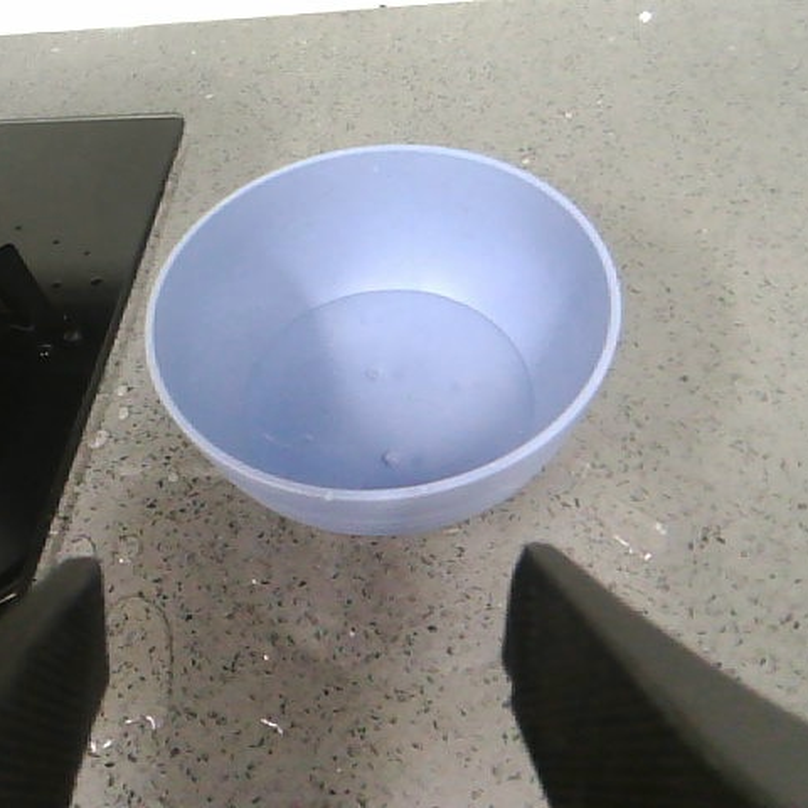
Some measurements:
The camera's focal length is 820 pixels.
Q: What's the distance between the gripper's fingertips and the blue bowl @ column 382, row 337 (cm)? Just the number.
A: 22.0
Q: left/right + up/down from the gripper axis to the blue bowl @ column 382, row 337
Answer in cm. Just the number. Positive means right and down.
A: 3.1, 2.6
